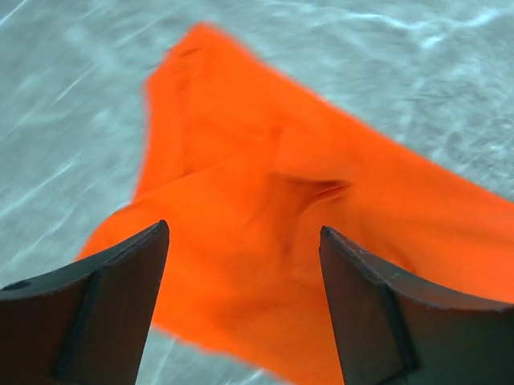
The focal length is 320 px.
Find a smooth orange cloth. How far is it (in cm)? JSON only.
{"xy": [254, 164], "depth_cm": 24.1}
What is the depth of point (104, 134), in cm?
25.8
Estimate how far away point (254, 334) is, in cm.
25.4
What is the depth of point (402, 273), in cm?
9.0
